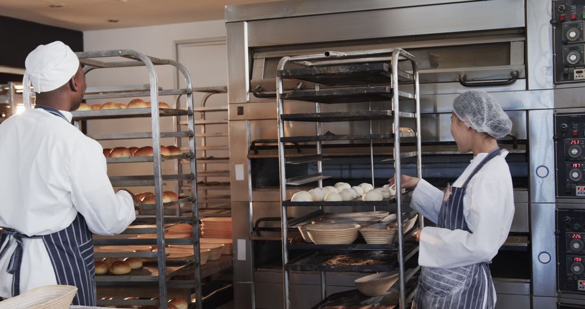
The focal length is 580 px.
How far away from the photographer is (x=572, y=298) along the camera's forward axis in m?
3.33

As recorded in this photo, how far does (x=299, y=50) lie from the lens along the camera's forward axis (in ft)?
12.7

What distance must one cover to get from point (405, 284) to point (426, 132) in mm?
1143

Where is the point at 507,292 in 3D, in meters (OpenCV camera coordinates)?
(1.27, 0.82, 3.45)

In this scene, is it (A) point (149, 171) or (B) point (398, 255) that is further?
(A) point (149, 171)

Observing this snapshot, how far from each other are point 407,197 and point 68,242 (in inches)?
78.6

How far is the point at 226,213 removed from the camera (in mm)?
4918

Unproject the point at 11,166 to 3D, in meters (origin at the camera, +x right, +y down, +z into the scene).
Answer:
(-1.06, 0.05, 2.20)

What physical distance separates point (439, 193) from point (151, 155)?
5.39 feet

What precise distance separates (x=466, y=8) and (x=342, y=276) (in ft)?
5.93

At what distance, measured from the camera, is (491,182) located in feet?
7.48

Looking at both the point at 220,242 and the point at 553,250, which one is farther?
the point at 220,242

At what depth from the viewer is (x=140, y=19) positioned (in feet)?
20.8

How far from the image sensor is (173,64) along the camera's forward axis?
141 inches

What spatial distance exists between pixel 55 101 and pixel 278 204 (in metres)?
1.84

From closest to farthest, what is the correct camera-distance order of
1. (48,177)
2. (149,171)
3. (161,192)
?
(48,177) → (161,192) → (149,171)

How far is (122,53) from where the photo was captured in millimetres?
3090

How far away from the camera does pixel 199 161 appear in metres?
5.35

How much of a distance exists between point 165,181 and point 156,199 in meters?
0.27

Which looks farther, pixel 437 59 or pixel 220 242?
pixel 220 242

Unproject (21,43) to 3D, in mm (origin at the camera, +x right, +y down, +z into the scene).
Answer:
(-2888, -1182, 6215)

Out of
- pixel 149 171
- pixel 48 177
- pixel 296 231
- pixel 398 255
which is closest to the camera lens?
pixel 48 177

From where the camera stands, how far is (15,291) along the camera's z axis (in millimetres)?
2197
